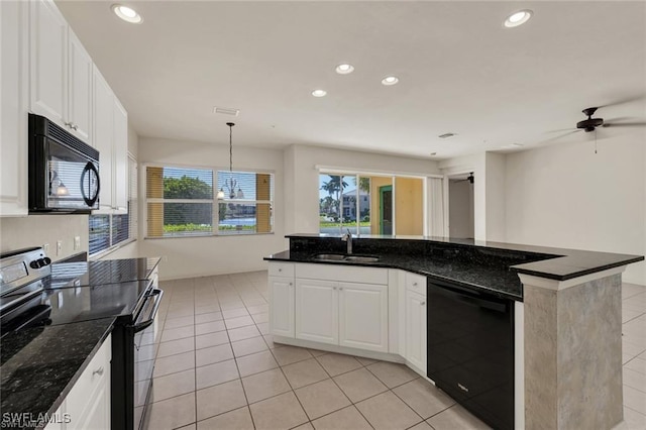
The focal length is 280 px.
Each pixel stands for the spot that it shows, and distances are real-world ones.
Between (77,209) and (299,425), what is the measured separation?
1850 mm

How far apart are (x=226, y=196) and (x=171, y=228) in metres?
1.23

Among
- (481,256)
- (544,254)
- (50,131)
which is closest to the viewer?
(50,131)

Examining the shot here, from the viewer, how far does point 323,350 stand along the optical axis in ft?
9.04

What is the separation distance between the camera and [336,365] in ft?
8.19

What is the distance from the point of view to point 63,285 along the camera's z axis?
1.82m

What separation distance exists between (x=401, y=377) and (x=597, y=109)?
14.1ft

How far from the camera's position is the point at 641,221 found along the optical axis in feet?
15.8

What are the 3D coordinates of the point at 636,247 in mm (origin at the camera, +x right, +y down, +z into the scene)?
(5427, 568, 4875)

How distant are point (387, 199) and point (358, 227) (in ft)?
4.00

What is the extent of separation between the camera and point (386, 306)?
8.14 ft

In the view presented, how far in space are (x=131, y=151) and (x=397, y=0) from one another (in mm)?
4641

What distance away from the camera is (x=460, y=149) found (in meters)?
6.34

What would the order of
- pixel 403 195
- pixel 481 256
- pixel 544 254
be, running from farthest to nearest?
pixel 403 195 → pixel 481 256 → pixel 544 254

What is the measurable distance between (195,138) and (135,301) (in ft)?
15.0

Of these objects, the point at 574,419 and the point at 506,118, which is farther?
the point at 506,118

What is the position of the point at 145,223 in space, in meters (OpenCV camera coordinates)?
(-3.33, 0.16, 5.29)

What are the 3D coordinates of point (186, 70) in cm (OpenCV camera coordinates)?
(-133, -141, 274)

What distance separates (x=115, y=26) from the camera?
2.11 metres

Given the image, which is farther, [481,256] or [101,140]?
[481,256]

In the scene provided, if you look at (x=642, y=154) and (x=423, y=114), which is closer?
(x=423, y=114)

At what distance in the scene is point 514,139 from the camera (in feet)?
17.7

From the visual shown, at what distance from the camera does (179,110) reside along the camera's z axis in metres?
3.87
